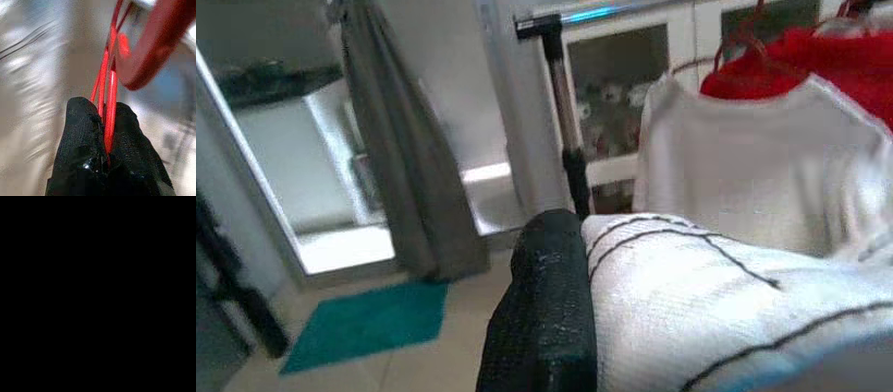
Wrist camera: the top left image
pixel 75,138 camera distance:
64mm
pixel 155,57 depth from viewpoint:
56mm
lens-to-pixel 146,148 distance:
67mm
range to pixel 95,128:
68mm
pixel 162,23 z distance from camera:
51mm
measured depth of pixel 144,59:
58mm
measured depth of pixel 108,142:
67mm
